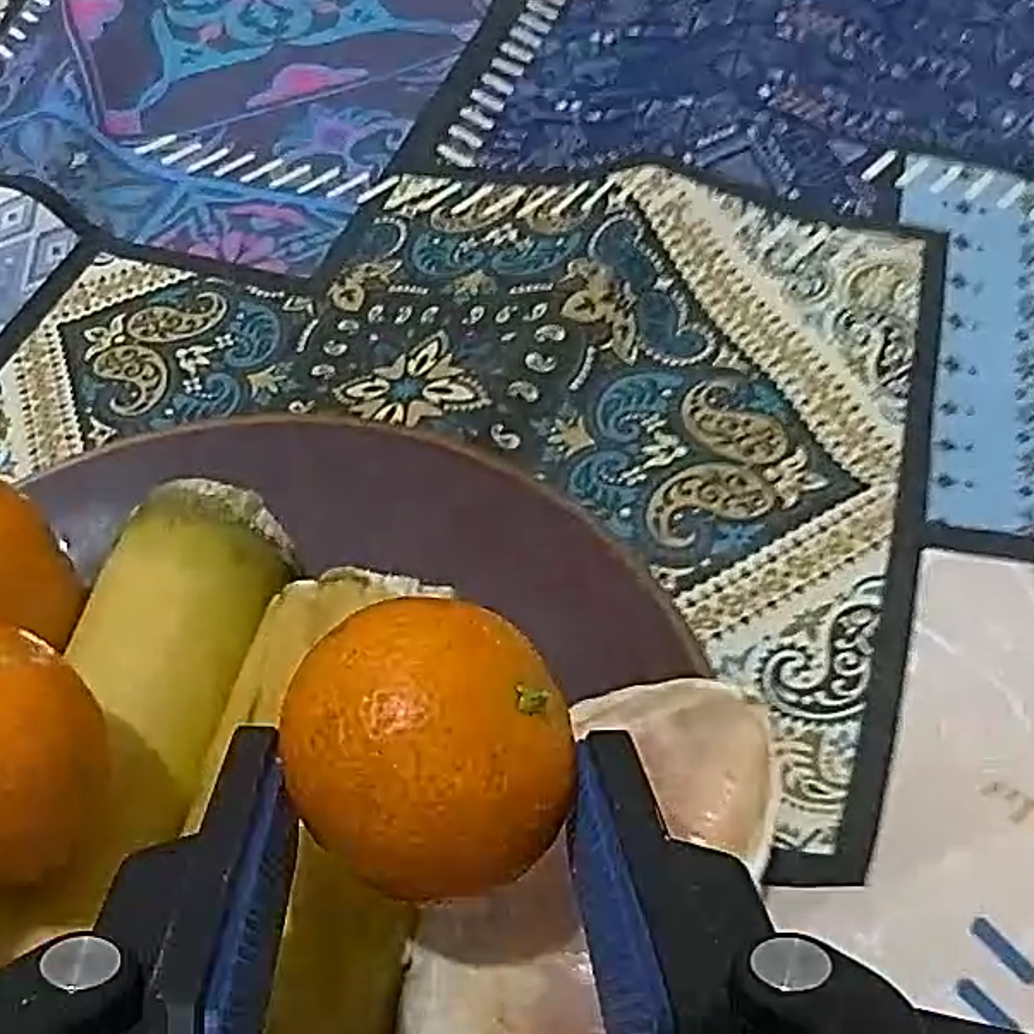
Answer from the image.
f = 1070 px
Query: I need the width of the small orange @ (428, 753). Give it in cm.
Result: Approx. 3.0 cm.
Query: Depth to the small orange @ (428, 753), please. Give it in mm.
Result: Approx. 104 mm.
